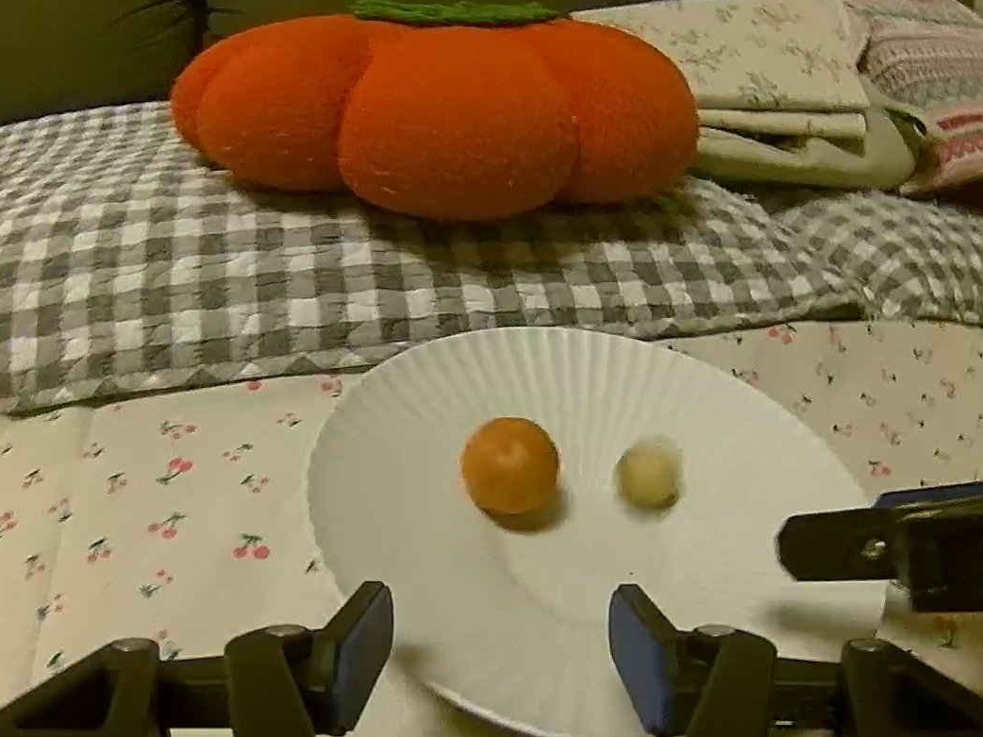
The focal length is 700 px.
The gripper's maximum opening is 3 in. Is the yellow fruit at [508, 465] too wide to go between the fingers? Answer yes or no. No.
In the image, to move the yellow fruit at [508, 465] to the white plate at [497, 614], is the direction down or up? Down.
